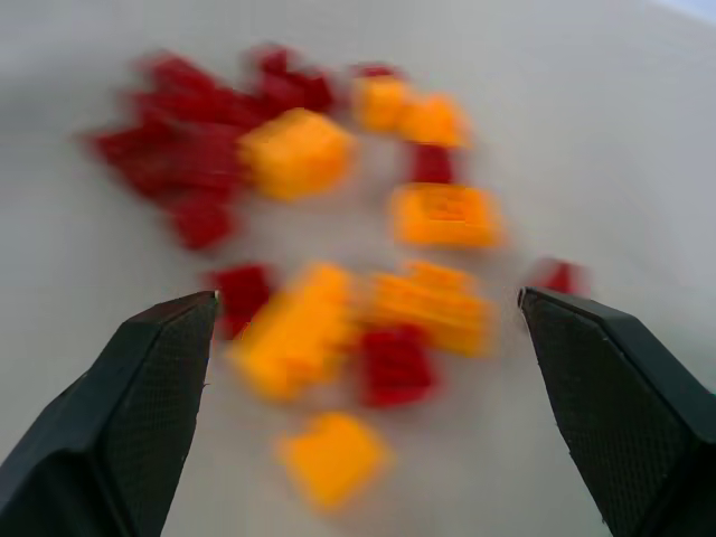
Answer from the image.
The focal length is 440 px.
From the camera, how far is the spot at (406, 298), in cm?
19.0 centimetres.

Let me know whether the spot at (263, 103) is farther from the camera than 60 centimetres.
No.

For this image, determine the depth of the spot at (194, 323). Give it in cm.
8.6 centimetres.

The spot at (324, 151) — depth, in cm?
23.9 centimetres.

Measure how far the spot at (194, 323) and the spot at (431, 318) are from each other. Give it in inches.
4.7 inches.

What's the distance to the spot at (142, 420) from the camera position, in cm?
6.5 centimetres.

